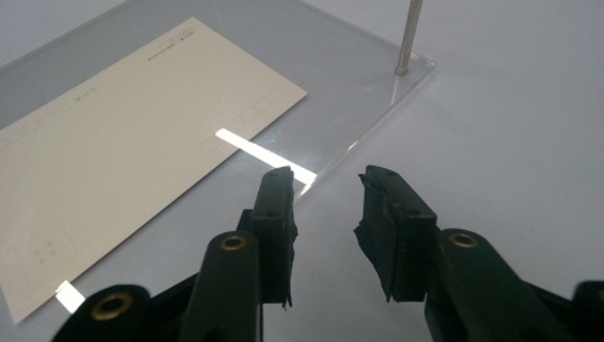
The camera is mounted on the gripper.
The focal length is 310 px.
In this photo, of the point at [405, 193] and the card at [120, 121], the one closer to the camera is the point at [405, 193].
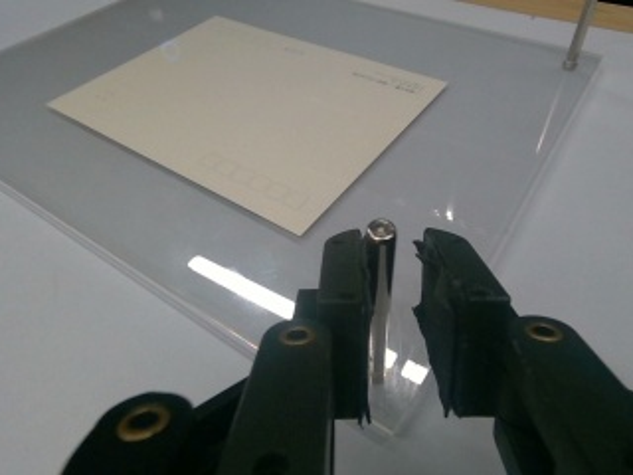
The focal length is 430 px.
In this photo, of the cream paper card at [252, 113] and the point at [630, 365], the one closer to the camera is the point at [630, 365].
